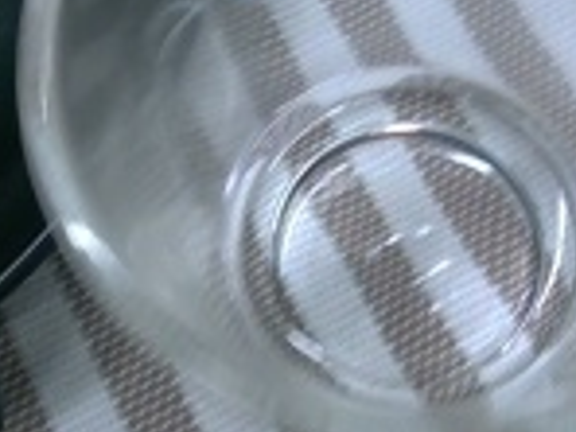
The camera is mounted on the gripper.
> The spot at pixel <550, 371> is less than 8cm from camera, true?
1. Yes 2. No
2
> Tell me the distance from the viewpoint to the spot at pixel <21, 375>.
1. 7.7cm 2. 3.9cm 3. 15.2cm
3
> Say the depth of the spot at pixel <223, 422>.
1. 14.6cm 2. 24.5cm
1
> How far away from the viewer does the spot at pixel <383, 165> sit?
1. 15.7cm 2. 24.4cm
1
> I want to know how far the spot at pixel <570, 25> is from the camera.
1. 4.1cm 2. 8.1cm 3. 32.1cm 4. 16.2cm
4
> the depth at the spot at pixel <72, 414>?
1. 3.8cm 2. 14.9cm 3. 7.6cm
2
> Can you measure the spot at pixel <223, 422> to the spot at pixel <570, 25>?
1. 17.9cm 2. 5.5cm 3. 9.9cm 4. 32.3cm
3
